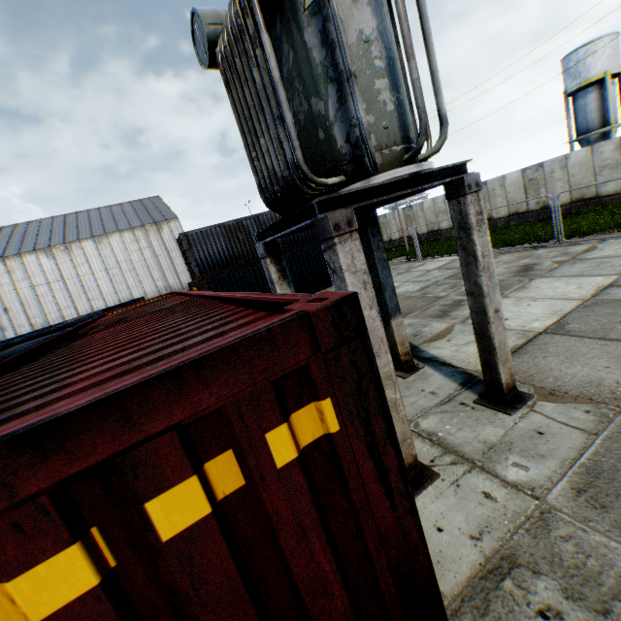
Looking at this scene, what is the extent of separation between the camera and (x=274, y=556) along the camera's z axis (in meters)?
1.28

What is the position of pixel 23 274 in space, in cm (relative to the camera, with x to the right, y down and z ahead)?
(-3171, -402, 3434)

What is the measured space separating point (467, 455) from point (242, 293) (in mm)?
3659

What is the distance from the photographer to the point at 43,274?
35.0 meters

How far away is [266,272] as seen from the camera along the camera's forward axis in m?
5.37

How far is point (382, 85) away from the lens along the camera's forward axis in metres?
3.48

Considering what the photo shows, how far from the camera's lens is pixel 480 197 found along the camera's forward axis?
421 cm

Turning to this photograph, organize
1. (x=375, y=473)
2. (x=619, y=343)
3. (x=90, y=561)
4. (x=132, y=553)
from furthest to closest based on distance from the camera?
(x=619, y=343) > (x=375, y=473) > (x=132, y=553) > (x=90, y=561)

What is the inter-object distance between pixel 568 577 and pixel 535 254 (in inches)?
522

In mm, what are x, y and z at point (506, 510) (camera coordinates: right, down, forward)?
(2079, 2120, 3285)

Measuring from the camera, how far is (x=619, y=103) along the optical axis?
97.5 feet

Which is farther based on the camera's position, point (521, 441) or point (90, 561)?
point (521, 441)

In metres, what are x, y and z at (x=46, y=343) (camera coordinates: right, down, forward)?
(-4.21, 0.52, 4.94)

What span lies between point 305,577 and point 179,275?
43.0m

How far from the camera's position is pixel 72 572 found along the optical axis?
0.95 meters

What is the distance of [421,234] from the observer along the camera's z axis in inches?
1163

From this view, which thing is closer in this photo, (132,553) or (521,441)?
(132,553)

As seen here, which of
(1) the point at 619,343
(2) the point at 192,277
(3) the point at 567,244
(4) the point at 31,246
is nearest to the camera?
(1) the point at 619,343

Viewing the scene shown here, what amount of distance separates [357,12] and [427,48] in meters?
0.91

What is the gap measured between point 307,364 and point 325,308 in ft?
0.80

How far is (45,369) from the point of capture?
2781mm

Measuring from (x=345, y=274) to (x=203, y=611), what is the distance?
2.74 m

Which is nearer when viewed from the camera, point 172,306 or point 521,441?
point 521,441
